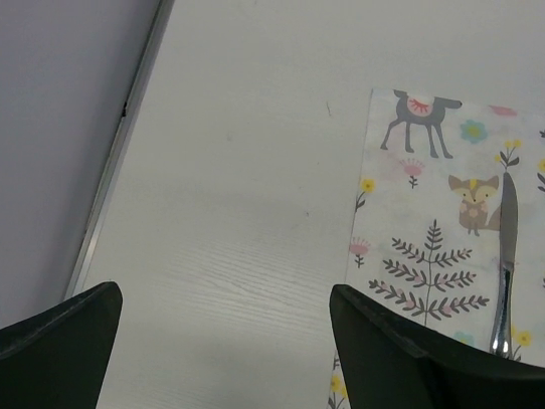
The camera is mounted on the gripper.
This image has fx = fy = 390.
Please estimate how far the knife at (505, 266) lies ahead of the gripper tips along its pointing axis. About 141 mm.
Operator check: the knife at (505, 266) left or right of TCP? Right, I think.
